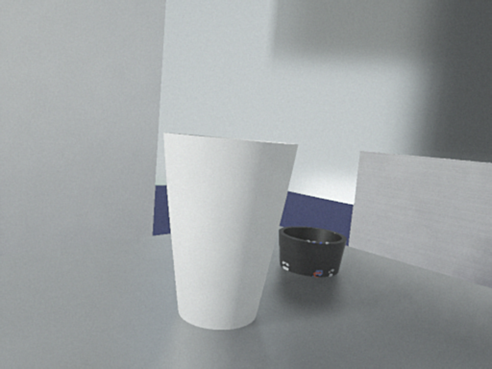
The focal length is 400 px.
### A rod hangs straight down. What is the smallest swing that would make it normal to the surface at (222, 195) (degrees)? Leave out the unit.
82

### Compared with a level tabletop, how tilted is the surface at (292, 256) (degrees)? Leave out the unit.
83

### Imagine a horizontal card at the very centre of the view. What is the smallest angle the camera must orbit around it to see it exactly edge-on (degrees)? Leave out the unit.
7

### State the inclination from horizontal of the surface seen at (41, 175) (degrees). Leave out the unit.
90

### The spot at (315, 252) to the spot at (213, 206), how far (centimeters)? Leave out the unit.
15.8

